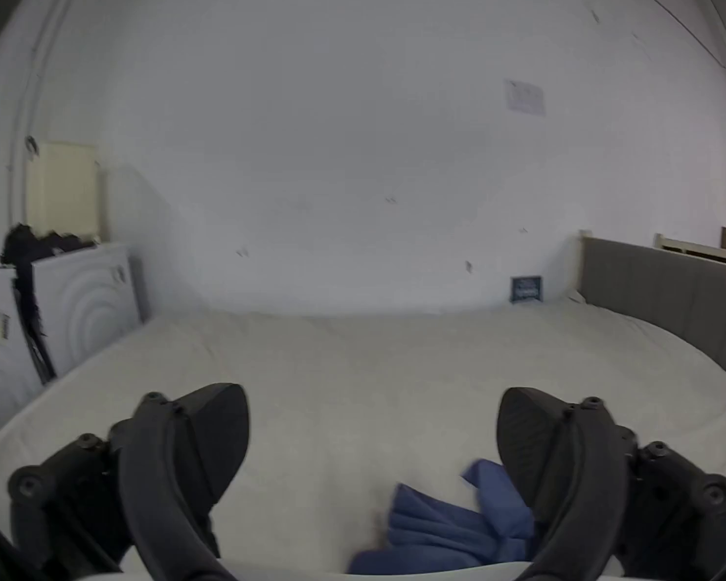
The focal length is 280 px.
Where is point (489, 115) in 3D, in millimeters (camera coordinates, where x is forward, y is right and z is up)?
(974, 558, 757)

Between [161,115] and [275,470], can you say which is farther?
[161,115]

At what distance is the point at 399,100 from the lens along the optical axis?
0.96 meters

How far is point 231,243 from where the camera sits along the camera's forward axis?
3.691ft

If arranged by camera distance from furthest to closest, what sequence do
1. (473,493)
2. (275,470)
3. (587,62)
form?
1. (587,62)
2. (275,470)
3. (473,493)

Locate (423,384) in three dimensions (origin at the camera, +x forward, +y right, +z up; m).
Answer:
(0.645, 0.143, -0.231)

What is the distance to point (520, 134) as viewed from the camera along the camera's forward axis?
3.257ft

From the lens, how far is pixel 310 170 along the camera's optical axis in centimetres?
104.4

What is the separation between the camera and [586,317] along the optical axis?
0.86 m

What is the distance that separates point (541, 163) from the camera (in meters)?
1.03

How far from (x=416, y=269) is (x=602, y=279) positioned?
840 mm

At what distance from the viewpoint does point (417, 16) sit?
2.711 ft

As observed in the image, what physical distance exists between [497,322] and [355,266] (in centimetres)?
60.7

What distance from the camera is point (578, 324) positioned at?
826mm

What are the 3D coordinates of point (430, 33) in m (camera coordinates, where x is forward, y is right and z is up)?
(0.856, 0.293, 1.138)

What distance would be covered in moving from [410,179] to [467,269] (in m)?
0.46

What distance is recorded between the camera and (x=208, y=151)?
1.01 meters

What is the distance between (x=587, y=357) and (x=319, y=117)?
4.226 feet

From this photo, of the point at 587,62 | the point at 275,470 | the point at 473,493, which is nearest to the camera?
the point at 473,493

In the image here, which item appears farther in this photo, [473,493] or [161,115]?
[161,115]

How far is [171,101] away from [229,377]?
1.28 metres

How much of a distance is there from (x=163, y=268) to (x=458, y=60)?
1710 millimetres
